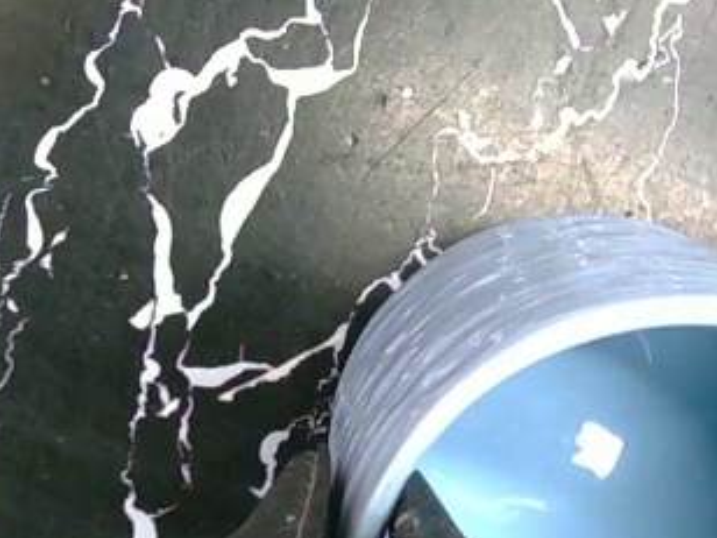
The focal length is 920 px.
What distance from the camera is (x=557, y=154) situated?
224 millimetres

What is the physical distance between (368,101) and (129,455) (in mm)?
104

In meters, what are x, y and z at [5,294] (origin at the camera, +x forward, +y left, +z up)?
(0.223, 0.085, -0.006)

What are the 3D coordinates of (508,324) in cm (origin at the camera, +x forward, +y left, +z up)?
(12.0, -2.0, -0.7)

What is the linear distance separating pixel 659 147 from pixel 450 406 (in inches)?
5.36

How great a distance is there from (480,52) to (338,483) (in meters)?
0.125

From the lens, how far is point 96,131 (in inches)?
8.72

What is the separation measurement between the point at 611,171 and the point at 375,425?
0.119 meters

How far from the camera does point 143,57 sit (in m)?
0.221

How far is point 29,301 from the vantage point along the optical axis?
223 mm

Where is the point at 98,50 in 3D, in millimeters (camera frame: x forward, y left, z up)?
(221, 61, 51)

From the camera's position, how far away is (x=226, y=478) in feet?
0.740

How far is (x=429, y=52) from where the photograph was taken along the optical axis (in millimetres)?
222

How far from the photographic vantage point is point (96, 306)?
0.223 metres

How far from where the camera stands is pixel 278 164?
22.3 cm

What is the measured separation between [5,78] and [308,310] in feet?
0.293

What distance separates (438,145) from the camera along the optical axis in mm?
223

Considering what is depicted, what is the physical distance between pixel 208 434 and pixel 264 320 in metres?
0.032
